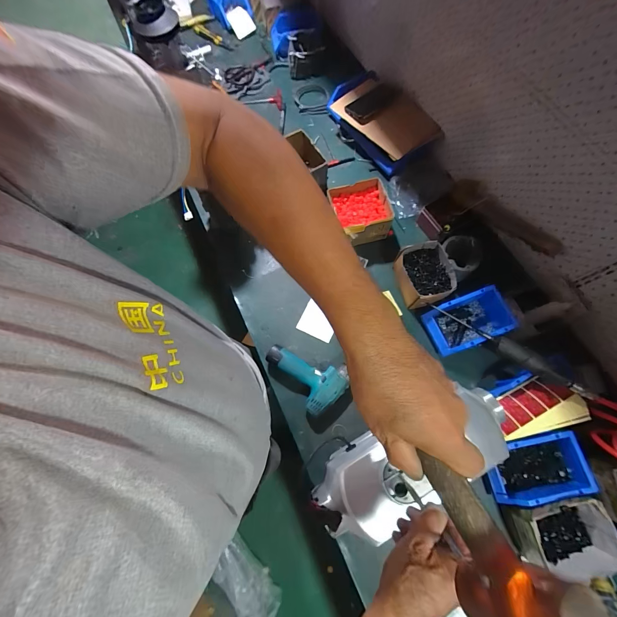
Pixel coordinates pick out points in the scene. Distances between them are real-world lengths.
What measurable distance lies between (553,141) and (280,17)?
39.79 inches

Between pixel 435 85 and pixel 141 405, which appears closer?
pixel 141 405

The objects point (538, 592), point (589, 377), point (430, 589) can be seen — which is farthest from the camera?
point (589, 377)

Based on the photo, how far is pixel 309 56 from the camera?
0.982m

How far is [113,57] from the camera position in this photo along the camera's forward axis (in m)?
0.186

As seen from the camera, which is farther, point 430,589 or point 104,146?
point 430,589

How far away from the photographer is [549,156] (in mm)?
614

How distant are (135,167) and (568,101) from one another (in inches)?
29.30

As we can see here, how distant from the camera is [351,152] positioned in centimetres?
92.5

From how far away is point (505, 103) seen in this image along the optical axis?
647 millimetres

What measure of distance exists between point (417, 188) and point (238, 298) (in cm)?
66.1

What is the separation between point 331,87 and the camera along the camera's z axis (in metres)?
1.037

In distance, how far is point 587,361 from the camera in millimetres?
769

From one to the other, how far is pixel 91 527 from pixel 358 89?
1.113m

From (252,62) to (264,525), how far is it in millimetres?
1903

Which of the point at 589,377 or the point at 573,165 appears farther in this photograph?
the point at 589,377

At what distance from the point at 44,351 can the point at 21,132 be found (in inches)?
4.31

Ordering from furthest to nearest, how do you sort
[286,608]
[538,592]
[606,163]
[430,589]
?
[286,608] > [606,163] > [430,589] > [538,592]

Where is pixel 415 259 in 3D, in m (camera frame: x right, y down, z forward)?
(0.276, -0.127, 0.747)

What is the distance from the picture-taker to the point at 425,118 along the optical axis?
845 millimetres

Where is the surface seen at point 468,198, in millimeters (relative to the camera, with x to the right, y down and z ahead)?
(416, -286, 749)

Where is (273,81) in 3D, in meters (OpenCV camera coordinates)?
(-0.123, -0.810, 1.030)

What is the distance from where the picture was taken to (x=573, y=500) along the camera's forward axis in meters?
0.566
